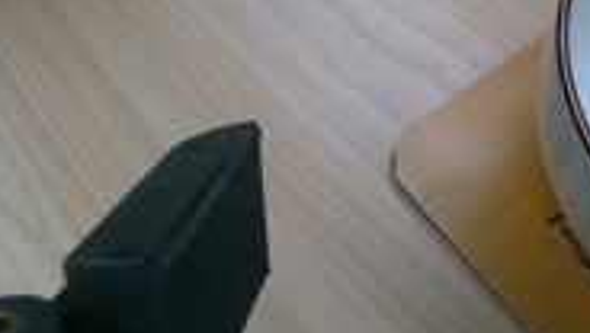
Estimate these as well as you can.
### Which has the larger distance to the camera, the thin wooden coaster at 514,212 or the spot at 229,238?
My answer is the thin wooden coaster at 514,212.

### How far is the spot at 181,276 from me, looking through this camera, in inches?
Maybe 2.9 inches.

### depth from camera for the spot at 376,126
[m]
The spot at 376,126 sits about 0.209 meters away.

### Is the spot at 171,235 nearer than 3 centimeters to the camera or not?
No

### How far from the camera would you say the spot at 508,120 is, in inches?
Around 8.0 inches.

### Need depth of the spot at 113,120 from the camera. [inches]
Somewhere near 8.4 inches.

